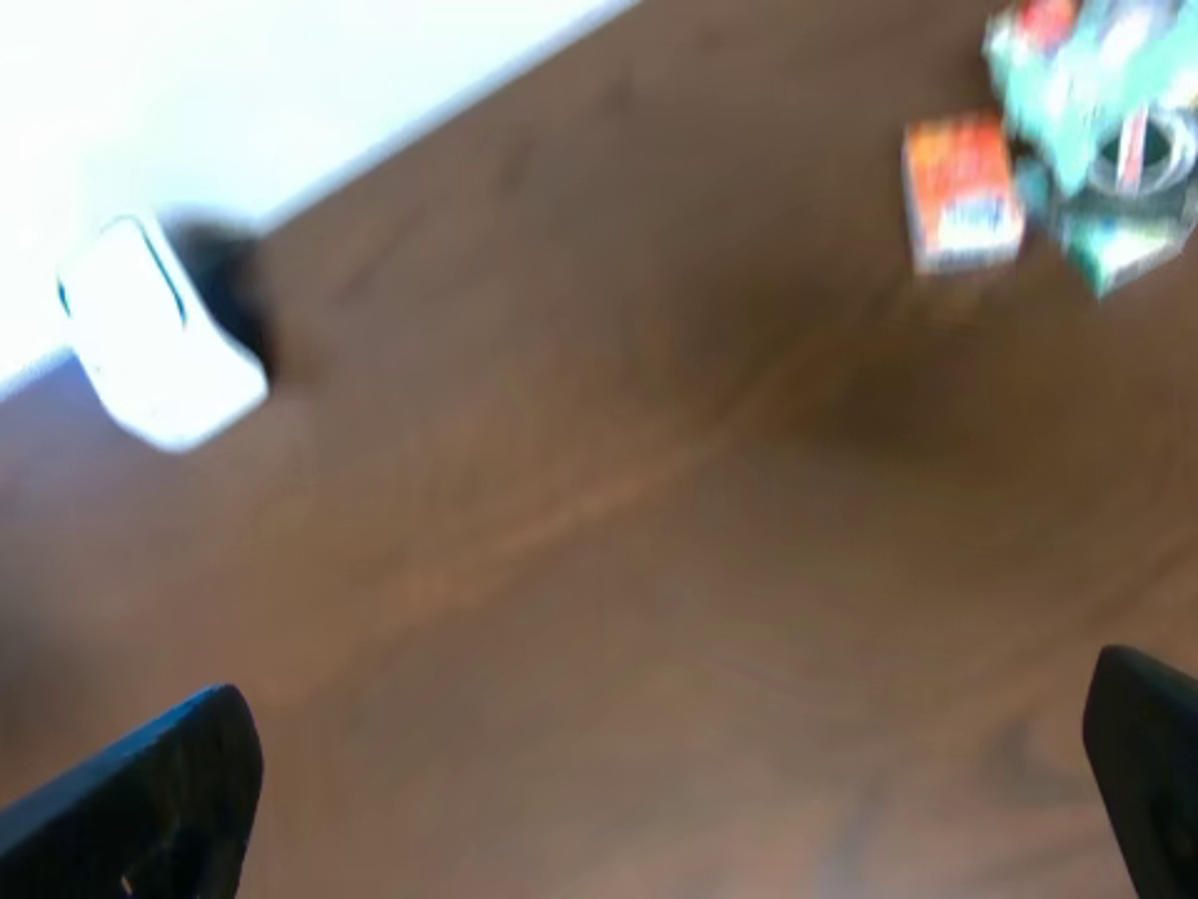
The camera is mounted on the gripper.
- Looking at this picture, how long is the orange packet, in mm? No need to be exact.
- Roughly 81 millimeters.
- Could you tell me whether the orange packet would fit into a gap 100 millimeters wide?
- Yes.
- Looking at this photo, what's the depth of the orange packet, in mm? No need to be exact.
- I'd say 418 millimeters.
